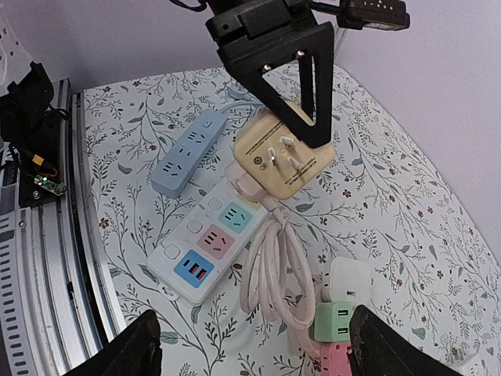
> Using the camera's axis convention (x right, y down, z forward), give the vector in cm that goes from the gripper's fingertips to the power strip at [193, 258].
(-6.6, 2.7, 19.3)
> In cm, how far is the beige plug from the fingertips along x, y and z, given camera axes x right, y down, z forward? Positive values mean it lies in that axis's positive direction from the fingertips.
(2.0, -6.8, 8.7)
